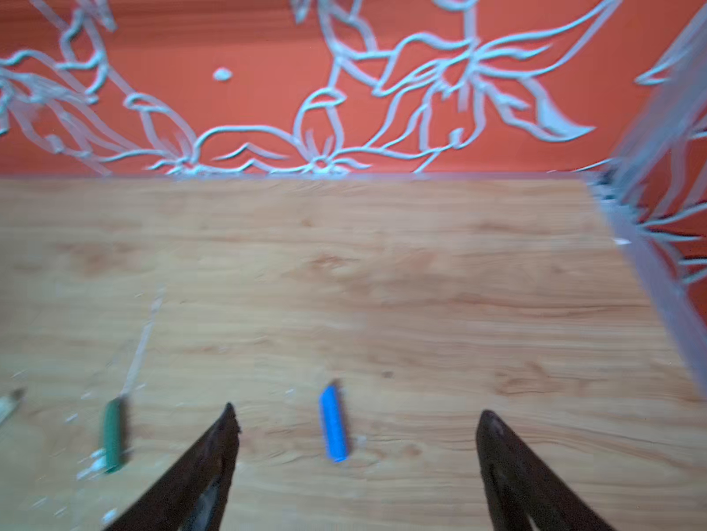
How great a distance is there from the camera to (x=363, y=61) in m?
0.368

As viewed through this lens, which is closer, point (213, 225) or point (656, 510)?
point (656, 510)

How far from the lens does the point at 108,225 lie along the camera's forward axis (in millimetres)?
440

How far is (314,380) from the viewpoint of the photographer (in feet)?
0.977

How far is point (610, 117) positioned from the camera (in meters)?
0.396

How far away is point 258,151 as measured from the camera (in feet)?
1.580

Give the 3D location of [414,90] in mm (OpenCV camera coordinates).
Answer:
(81, -220, 389)

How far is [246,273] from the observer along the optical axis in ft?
1.234

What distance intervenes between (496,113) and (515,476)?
0.442 meters

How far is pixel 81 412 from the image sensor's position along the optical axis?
0.297 meters

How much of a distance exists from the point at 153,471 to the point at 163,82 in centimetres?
43.9

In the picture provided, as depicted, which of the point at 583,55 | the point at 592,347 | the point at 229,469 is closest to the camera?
the point at 229,469

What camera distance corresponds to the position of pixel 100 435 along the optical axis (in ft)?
0.933

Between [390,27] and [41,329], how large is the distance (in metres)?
0.523

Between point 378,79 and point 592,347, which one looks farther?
point 378,79

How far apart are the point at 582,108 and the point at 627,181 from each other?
0.456 ft

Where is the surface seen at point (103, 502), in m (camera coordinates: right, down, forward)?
(-0.209, 0.185, 0.256)

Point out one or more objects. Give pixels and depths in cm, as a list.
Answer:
- short blue tube cap (332, 423): 26.5 cm
